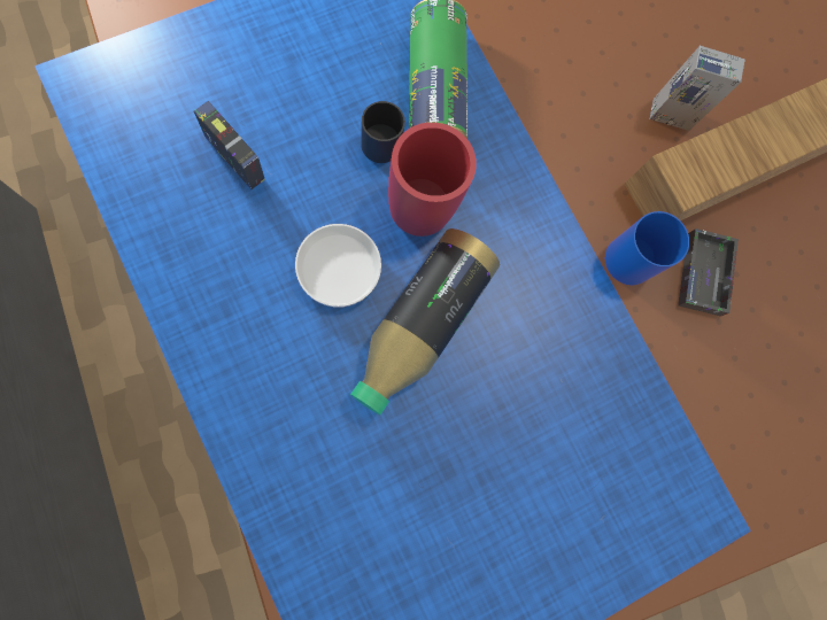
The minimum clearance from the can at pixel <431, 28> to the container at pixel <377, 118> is 5 millimeters.
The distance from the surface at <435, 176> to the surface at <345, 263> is 115 millimeters.
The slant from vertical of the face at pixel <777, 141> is 90 degrees.
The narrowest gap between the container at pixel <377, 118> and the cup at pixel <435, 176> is 19 millimeters.
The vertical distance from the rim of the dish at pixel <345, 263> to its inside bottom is 14 millimeters.
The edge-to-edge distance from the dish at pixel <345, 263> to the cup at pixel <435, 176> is 29 millimeters.
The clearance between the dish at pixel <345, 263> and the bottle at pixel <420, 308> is 24 millimeters.
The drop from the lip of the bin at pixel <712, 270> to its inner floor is 12 millimeters.
